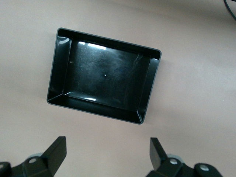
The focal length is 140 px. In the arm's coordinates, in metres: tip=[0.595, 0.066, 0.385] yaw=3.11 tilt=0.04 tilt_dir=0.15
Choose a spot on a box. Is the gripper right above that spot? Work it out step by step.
Box: at (55, 85)
Where the gripper would land: (118, 92)
Offset right in the picture ≈ -0.215 m
Offset up in the picture ≈ 0.035 m
Picture right, in the arm's axes = (cos(yaw), sin(yaw)) = (cos(3.11), sin(3.11)) = (-1.000, 0.032)
Picture up, in the arm's axes = (-sin(yaw), cos(yaw)) = (-0.032, -1.000)
Move = offset right · picture right + offset up · picture up = -0.215 · (-1.000, 0.032) + 0.035 · (-0.032, -1.000) = (0.214, -0.042) m
New position = tip + move = (0.595, 0.066) + (0.214, -0.042) = (0.809, 0.024) m
Distance to move = √(0.214² + (-0.042)²) = 0.218 m
Lined up (within 0.02 m)? 0.218 ≥ 0.02, so no
